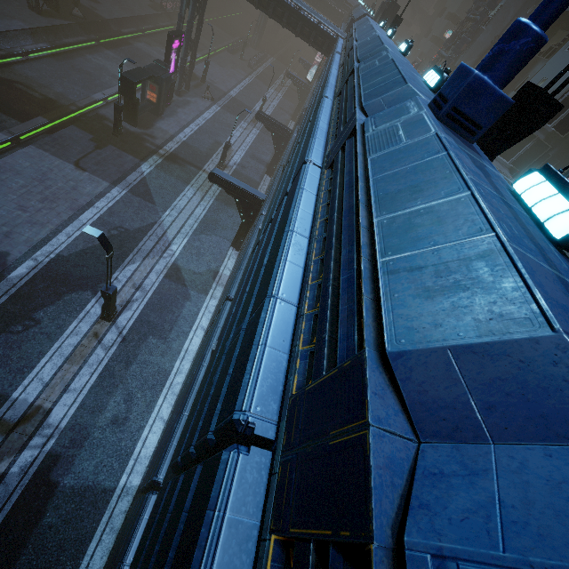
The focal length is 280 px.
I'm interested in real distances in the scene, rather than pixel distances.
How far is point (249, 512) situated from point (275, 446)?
0.51 metres

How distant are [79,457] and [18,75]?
29564 millimetres

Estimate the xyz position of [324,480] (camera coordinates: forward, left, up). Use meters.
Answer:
(1.78, -0.25, -1.23)

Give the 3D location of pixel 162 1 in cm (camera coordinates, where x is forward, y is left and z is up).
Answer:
(4622, 1986, 4600)

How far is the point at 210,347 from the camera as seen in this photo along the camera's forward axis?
9.34 metres

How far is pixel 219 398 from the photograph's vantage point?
369 centimetres

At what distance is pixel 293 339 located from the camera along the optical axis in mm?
3375

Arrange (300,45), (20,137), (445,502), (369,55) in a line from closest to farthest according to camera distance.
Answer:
(445,502) < (369,55) < (20,137) < (300,45)

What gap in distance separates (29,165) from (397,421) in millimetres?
23673

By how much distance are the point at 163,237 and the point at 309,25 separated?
877 inches

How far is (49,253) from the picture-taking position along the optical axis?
578 inches

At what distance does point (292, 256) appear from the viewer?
4355mm

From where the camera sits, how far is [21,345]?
39.2 ft

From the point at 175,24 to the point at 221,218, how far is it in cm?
4321

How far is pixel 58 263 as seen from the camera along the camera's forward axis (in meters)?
14.6

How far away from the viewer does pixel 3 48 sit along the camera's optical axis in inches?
921

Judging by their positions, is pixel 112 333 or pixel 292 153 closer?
pixel 292 153

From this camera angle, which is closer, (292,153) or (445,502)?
(445,502)

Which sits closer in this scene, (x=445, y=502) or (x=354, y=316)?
(x=445, y=502)

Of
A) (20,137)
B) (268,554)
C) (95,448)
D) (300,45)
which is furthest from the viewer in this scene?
(300,45)

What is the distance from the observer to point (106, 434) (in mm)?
11531

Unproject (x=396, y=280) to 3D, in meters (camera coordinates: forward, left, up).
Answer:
(2.30, -0.90, 0.03)

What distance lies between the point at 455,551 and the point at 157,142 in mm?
28851
